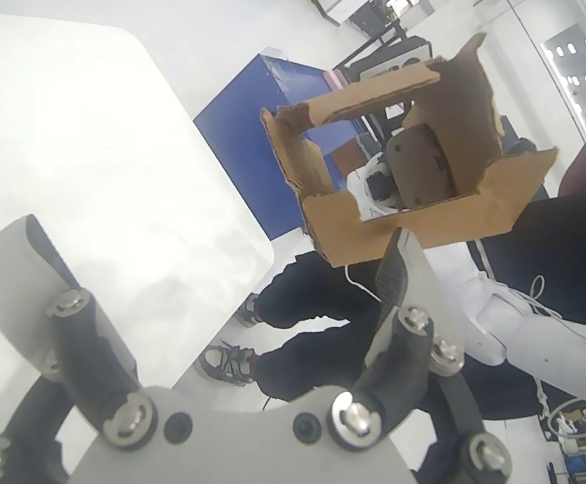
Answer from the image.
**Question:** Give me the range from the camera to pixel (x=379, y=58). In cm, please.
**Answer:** 27 cm

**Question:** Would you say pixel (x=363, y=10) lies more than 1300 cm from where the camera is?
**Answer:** No

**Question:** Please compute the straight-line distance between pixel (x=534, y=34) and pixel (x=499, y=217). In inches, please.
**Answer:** 305 in

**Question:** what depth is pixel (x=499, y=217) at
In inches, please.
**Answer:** 5 in

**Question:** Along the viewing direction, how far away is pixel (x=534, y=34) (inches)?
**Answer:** 214 in

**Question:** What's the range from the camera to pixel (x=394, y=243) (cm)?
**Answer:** 12 cm

